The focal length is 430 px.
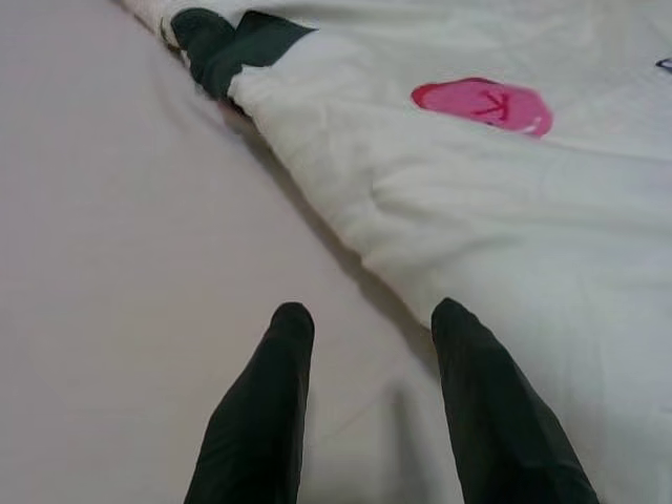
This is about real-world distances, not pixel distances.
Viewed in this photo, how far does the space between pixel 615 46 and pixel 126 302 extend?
342 mm

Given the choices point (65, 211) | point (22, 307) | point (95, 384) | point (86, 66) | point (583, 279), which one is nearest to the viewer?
point (583, 279)

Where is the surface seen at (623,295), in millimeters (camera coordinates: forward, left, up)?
(131, -87, -13)

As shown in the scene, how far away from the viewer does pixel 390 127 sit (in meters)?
0.208

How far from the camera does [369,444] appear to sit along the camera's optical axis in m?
0.164

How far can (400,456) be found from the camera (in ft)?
0.529

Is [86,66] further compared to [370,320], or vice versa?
[86,66]

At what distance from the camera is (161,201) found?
0.254m

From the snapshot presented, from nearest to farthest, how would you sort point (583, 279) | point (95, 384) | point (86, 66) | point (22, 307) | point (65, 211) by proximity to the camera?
point (583, 279)
point (95, 384)
point (22, 307)
point (65, 211)
point (86, 66)

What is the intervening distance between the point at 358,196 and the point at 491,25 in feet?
0.700

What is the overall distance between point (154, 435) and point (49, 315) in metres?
0.088

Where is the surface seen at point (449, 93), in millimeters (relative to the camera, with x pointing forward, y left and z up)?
(234, -60, 87)

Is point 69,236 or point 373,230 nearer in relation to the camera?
point 373,230

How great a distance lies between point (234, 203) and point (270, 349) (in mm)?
182

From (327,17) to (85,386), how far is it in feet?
0.934

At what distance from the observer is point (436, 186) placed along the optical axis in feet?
0.588

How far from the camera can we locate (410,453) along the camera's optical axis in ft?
0.531

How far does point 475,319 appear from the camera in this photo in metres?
0.098

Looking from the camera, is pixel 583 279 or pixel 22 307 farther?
pixel 22 307

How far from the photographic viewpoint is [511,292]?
0.470ft

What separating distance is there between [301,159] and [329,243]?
0.152 ft

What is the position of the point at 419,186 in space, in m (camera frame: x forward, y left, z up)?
(0.181, -0.033, 0.028)

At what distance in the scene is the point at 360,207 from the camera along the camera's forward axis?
198 mm
